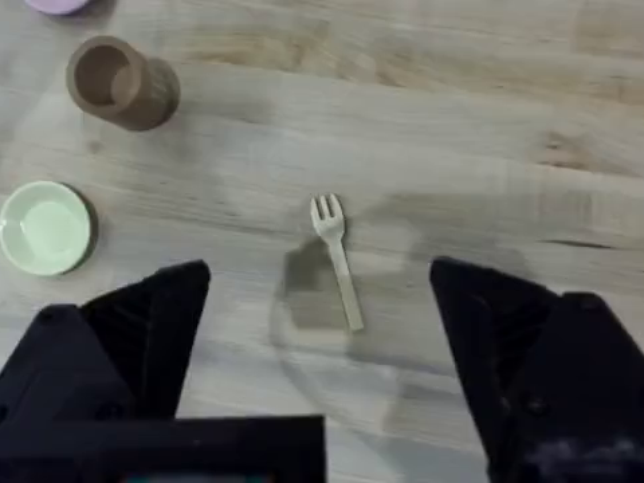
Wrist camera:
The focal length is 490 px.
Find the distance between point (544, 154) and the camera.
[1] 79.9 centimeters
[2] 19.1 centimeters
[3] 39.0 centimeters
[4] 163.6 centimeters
[3] 39.0 centimeters
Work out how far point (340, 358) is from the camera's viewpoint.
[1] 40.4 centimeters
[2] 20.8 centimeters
[1] 40.4 centimeters
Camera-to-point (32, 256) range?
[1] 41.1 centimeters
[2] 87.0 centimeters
[1] 41.1 centimeters
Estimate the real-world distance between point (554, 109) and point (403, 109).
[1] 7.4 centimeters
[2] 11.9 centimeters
[2] 11.9 centimeters
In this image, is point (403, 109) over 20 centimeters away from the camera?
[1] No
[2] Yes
[2] Yes
